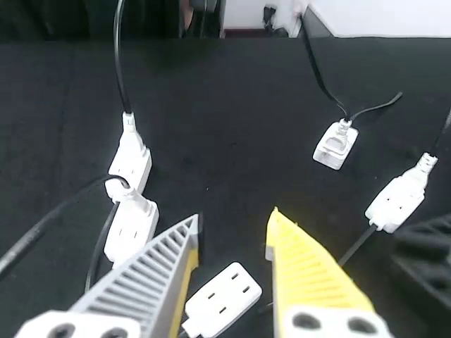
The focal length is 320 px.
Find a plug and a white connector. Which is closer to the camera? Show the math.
Plug: at (334, 147), depth ≈ 32.3 cm
White connector: at (395, 203), depth ≈ 27.3 cm
Depths: 27.3 < 32.3
Closer: white connector
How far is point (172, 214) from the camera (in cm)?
27.7
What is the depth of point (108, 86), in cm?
38.1
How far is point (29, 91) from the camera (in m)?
0.364
